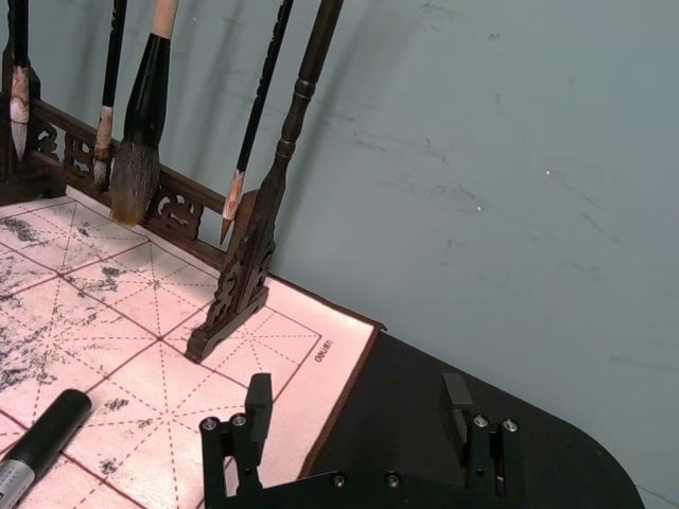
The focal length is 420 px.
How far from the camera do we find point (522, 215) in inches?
14.02

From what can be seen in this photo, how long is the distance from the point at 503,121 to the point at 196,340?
29.4 centimetres

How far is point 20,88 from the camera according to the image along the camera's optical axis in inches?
12.58

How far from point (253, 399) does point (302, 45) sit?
0.318 meters

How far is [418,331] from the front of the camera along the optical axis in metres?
0.417

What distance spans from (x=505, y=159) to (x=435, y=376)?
0.199 metres

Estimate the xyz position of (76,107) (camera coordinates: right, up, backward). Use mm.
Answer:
(-280, 158, -445)

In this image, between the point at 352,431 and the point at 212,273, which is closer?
the point at 352,431

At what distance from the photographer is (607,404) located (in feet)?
1.266

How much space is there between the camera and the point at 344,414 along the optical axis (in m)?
0.305

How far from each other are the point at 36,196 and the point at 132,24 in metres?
0.189

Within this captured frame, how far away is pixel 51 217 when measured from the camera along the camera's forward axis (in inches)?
15.20

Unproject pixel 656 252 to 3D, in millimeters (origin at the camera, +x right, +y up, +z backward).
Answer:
(259, 1, -337)

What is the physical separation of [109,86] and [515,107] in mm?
307

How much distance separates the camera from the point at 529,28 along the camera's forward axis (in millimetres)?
314

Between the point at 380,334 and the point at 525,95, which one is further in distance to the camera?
the point at 380,334

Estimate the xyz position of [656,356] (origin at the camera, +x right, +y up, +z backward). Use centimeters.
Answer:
(27.9, -9.0, -36.2)

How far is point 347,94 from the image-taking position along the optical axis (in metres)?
0.366

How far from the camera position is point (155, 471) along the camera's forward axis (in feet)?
0.742

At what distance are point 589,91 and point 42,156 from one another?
0.449 metres
